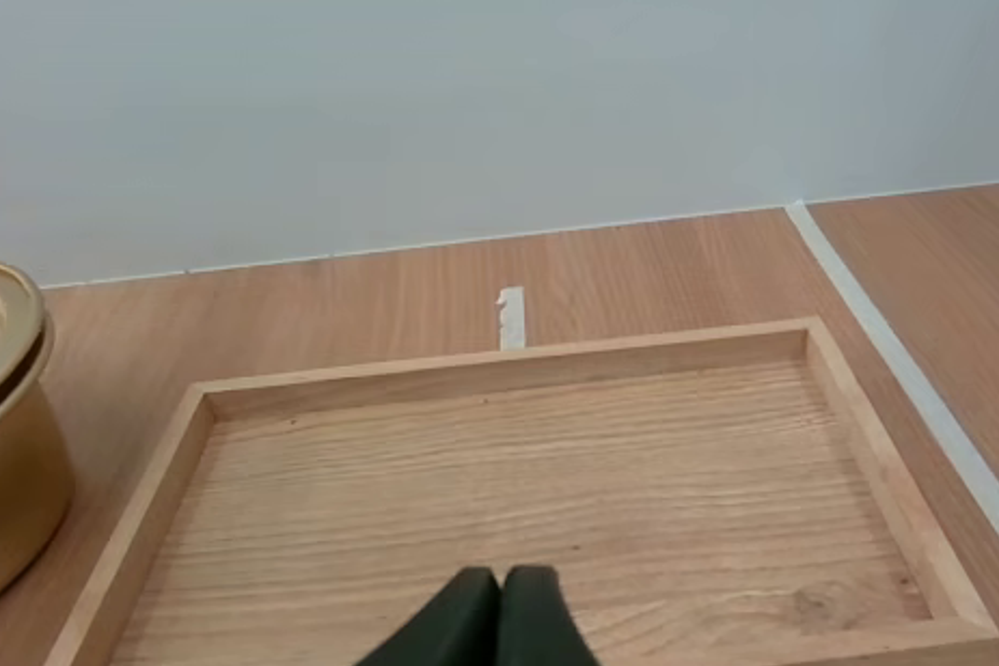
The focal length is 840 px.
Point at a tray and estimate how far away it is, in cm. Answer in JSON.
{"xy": [719, 498], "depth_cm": 28.7}
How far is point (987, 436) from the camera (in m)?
0.313
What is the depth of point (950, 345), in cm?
36.0
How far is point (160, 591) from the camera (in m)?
0.270
